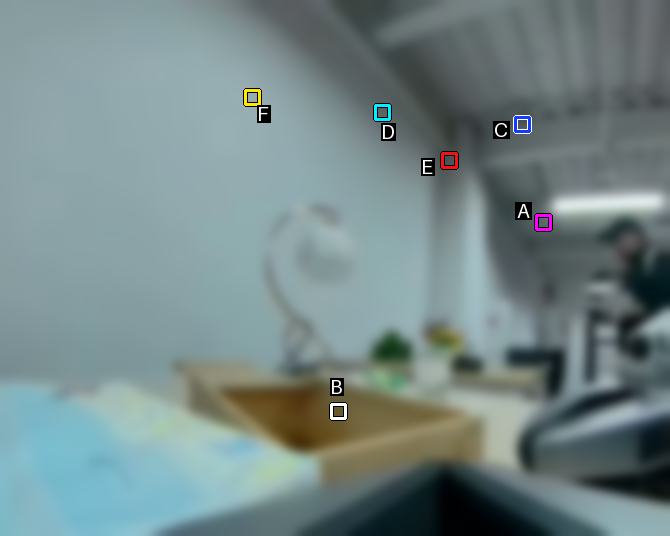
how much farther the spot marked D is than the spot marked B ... 1.90 metres
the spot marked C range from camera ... 2.63 metres
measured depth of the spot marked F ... 1.46 metres
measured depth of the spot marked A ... 3.90 metres
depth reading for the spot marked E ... 2.80 metres
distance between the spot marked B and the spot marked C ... 3.34 metres
